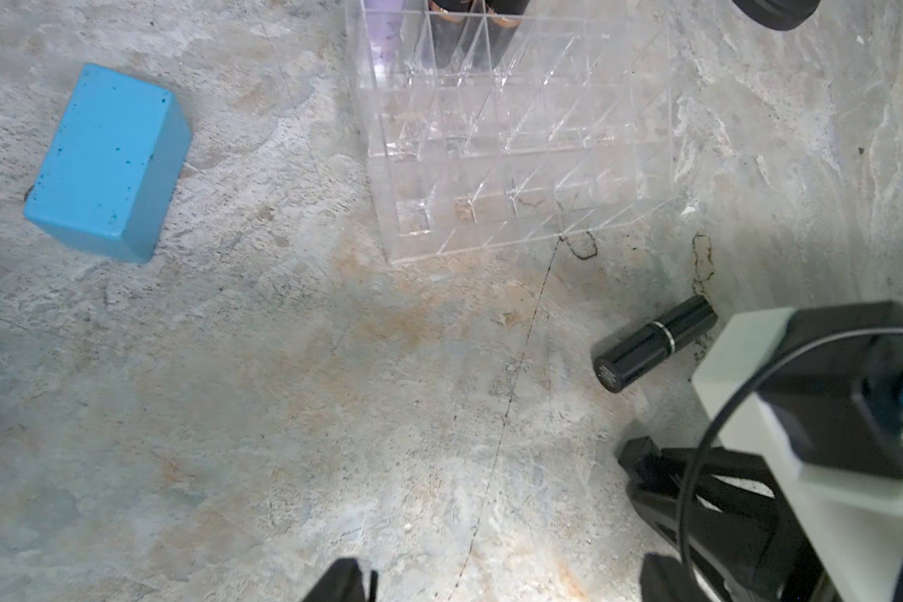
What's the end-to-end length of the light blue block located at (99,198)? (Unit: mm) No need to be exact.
Maybe 60 mm.
